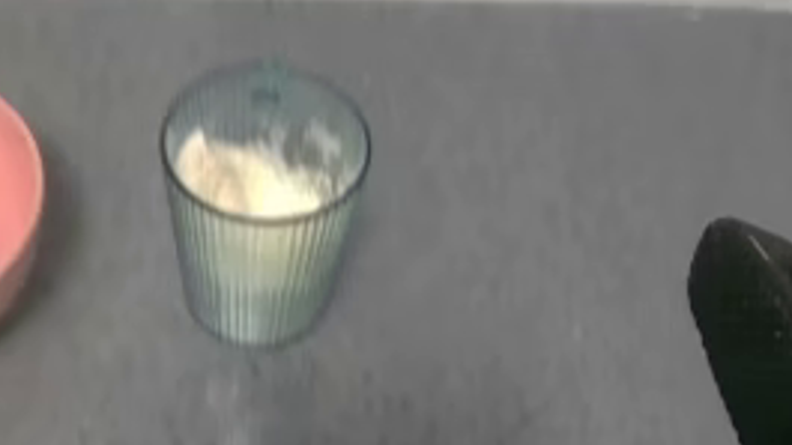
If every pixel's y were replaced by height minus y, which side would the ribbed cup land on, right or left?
left
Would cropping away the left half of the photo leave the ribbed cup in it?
no
